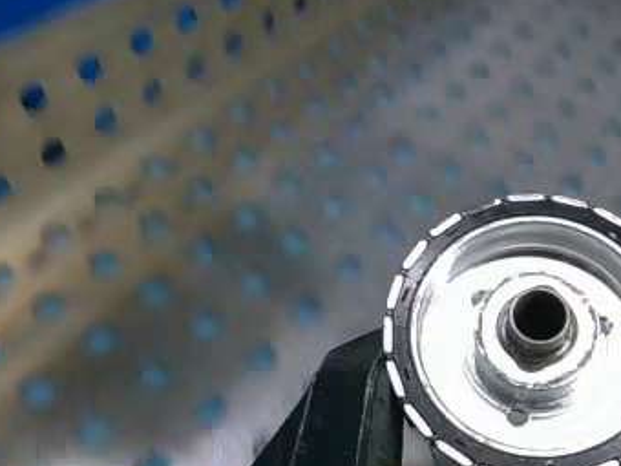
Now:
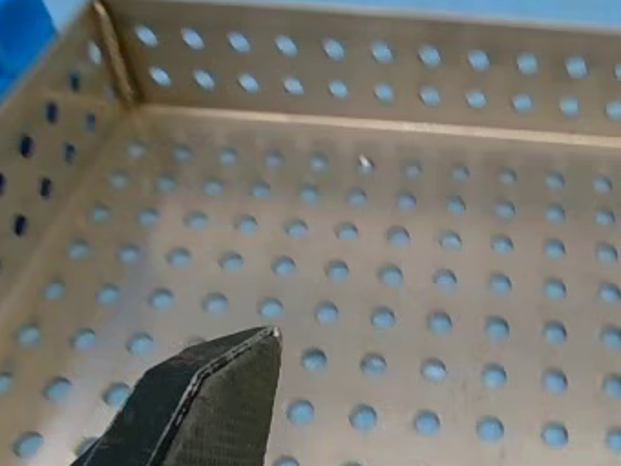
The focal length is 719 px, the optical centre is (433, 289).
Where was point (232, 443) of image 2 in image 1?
on the gripper
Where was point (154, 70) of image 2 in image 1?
out of view
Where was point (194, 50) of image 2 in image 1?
out of view
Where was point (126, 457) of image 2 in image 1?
on the gripper
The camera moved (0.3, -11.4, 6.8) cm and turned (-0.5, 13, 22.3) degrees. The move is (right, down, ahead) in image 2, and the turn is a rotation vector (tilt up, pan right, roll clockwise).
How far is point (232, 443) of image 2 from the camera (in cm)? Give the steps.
Match in image 1: it moves with the camera, so can't triangulate
Depth: about 8.2 cm
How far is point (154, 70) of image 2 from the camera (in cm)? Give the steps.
Match in image 1: out of view, so can't triangulate
Depth: about 24.6 cm
